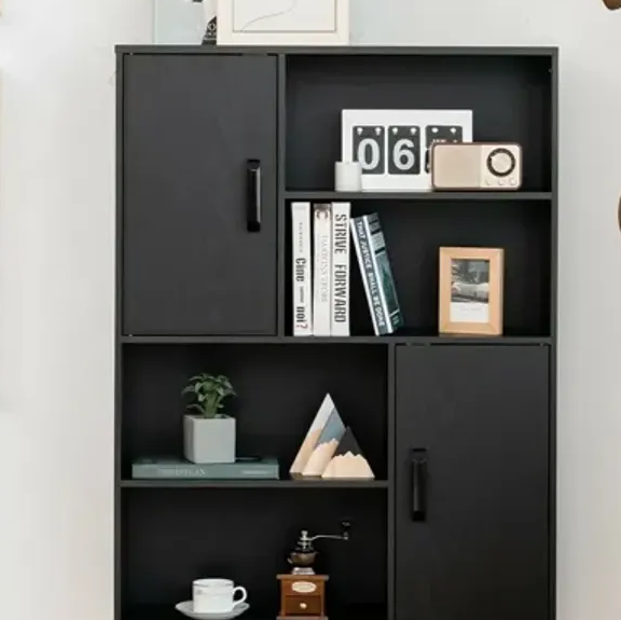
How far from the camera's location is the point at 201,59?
11.8 ft

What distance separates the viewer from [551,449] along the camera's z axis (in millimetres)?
3624

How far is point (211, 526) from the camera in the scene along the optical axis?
12.7 ft

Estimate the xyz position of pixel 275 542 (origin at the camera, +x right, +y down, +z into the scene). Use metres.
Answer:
(-0.08, 0.52, 3.88)

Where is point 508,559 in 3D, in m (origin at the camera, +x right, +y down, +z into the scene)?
(0.41, 0.52, 3.63)

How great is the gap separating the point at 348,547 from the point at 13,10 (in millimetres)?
1419

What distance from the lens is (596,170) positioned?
388cm

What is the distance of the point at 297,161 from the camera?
3.86 meters

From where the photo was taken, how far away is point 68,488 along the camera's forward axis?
391 cm

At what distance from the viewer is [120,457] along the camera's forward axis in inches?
144

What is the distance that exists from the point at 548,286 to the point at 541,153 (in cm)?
30

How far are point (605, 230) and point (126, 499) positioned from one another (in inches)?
48.1

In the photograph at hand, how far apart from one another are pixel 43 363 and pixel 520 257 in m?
1.10

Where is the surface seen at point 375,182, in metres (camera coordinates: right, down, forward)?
(0.14, -0.28, 3.74)

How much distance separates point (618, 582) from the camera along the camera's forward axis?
12.8 ft

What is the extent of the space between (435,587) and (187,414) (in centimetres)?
66

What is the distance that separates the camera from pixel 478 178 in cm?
362

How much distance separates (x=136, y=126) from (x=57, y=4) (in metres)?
0.46
